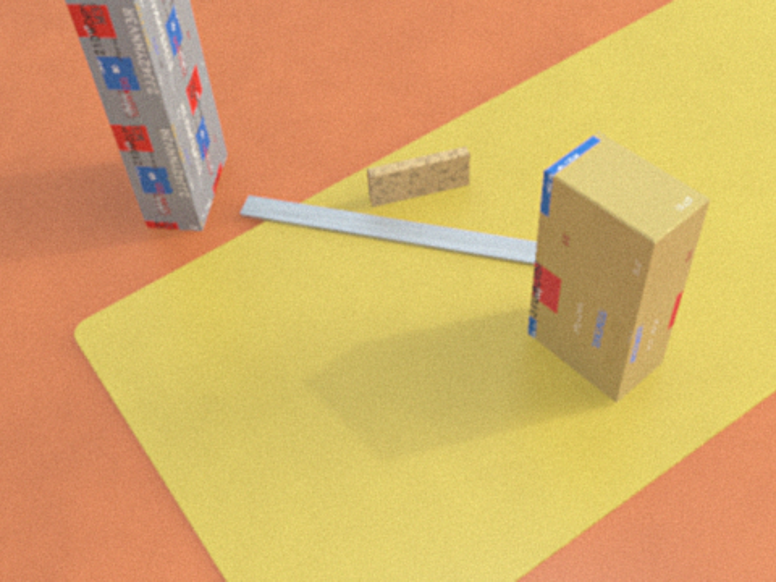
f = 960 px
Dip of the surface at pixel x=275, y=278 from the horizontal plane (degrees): 0°
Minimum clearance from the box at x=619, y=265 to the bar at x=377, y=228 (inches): 0.6 in
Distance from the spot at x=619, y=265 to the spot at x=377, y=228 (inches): 6.7 in
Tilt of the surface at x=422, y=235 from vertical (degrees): 88°
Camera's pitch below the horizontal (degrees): 51°
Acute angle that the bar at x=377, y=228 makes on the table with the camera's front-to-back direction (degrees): 71°
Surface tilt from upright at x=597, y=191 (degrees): 89°
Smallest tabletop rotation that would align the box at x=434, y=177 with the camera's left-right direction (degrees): 15°
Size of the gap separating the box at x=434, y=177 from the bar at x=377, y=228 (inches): 0.3 in
